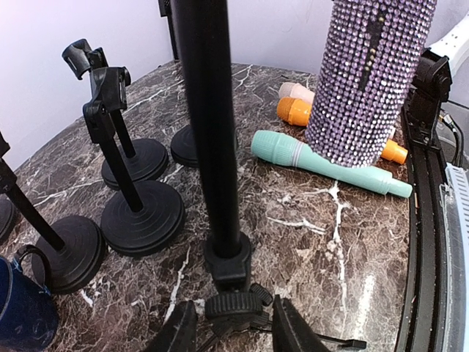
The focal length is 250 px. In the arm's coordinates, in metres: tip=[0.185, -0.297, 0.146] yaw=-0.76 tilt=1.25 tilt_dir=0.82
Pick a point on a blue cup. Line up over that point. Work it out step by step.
Blue cup: at (28, 312)
Where the gripper would land: (234, 310)
Offset right in the picture ≈ -0.194 m
Offset up in the picture ≈ 0.001 m
Picture right, in the arm's axes = (cos(yaw), sin(yaw)) = (cos(-0.76), sin(-0.76)) = (0.725, -0.689)
Picture up, in the arm's axes = (-sin(yaw), cos(yaw)) = (0.689, 0.725)
Move = offset right × picture right + offset up × picture up = -0.194 × (0.725, -0.689) + 0.001 × (0.689, 0.725) = (-0.140, 0.134) m
Target = tip + move = (0.185, -0.297) + (-0.140, 0.134) = (0.045, -0.163) m
Length of the move = √((-0.140)² + 0.134²) = 0.194 m
Lined up before the move (within 0.02 m)? 0.194 ≥ 0.02, so no
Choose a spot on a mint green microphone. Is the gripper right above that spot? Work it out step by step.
Mint green microphone: at (274, 147)
Where the gripper would land: (234, 310)
Offset right in the picture ≈ 0.055 m
Offset up in the picture ≈ 0.240 m
Picture right, in the arm's axes = (cos(yaw), sin(yaw)) = (cos(-0.76), sin(-0.76)) = (0.725, -0.689)
Picture up, in the arm's axes = (-sin(yaw), cos(yaw)) = (0.689, 0.725)
Move = offset right × picture right + offset up × picture up = 0.055 × (0.725, -0.689) + 0.240 × (0.689, 0.725) = (0.205, 0.136) m
Target = tip + move = (0.185, -0.297) + (0.205, 0.136) = (0.390, -0.161) m
Length of the move = √(0.205² + 0.136²) = 0.246 m
Lined up (within 0.02 m)? 0.246 ≥ 0.02, so no
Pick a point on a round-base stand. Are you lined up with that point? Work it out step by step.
Round-base stand: at (139, 234)
Where the gripper would land: (234, 310)
Offset right in the picture ≈ -0.110 m
Offset up in the picture ≈ 0.122 m
Picture right, in the arm's axes = (cos(yaw), sin(yaw)) = (cos(-0.76), sin(-0.76)) = (0.725, -0.689)
Picture up, in the arm's axes = (-sin(yaw), cos(yaw)) = (0.689, 0.725)
Move = offset right × picture right + offset up × picture up = -0.110 × (0.725, -0.689) + 0.122 × (0.689, 0.725) = (0.004, 0.164) m
Target = tip + move = (0.185, -0.297) + (0.004, 0.164) = (0.189, -0.133) m
Length of the move = √(0.004² + 0.164²) = 0.164 m
Lined up (within 0.02 m)? 0.164 ≥ 0.02, so no
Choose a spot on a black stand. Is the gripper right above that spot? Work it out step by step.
Black stand: at (145, 157)
Where the gripper would land: (234, 310)
Offset right in the picture ≈ -0.136 m
Offset up in the picture ≈ 0.262 m
Picture right, in the arm's axes = (cos(yaw), sin(yaw)) = (cos(-0.76), sin(-0.76)) = (0.725, -0.689)
Picture up, in the arm's axes = (-sin(yaw), cos(yaw)) = (0.689, 0.725)
Move = offset right × picture right + offset up × picture up = -0.136 × (0.725, -0.689) + 0.262 × (0.689, 0.725) = (0.082, 0.284) m
Target = tip + move = (0.185, -0.297) + (0.082, 0.284) = (0.267, -0.013) m
Length of the move = √(0.082² + 0.284²) = 0.296 m
Lined up (within 0.02 m)? 0.296 ≥ 0.02, so no
